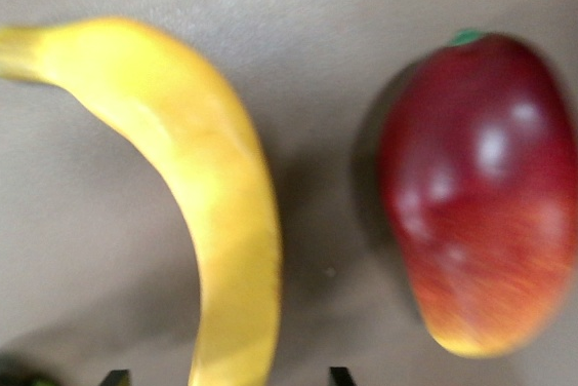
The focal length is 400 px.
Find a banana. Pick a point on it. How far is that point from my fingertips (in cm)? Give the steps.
Where the fingertips would meet: at (231, 382), depth: about 16.4 cm
Banana: at (140, 79), depth: about 12.7 cm
Ahead = object depth - fingertip depth = 12.7 - 16.4 = -3.7 cm
Right of the fingertips: about -2.7 cm
Down from the fingertips: about -11.1 cm
Total distance = sqrt(ahead^2 + right^2 + down^2) = sqrt((-3.7)^2 + (-2.7)^2 + (-11.1)^2) = 12.0 cm
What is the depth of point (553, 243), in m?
0.12
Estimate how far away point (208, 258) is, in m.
0.15
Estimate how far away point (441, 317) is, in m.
0.15
